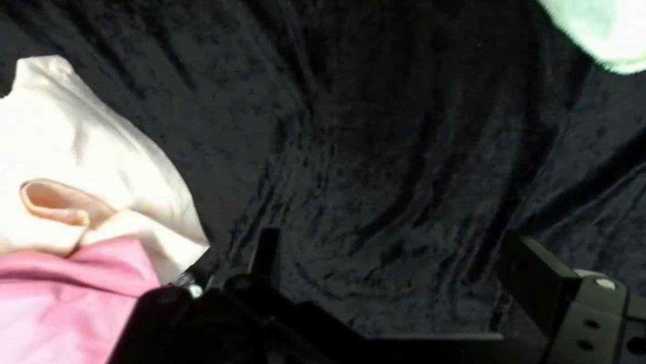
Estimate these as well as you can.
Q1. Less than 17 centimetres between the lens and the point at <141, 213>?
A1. No.

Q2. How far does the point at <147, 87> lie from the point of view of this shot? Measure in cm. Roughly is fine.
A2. Around 30 centimetres.

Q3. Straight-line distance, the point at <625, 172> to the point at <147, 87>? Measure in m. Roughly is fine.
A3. Around 0.36 metres.

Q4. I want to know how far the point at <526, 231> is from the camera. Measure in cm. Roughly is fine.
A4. Around 33 centimetres.

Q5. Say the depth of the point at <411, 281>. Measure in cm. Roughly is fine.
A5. Around 36 centimetres.

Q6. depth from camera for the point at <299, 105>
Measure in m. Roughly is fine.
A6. Around 0.30 metres.

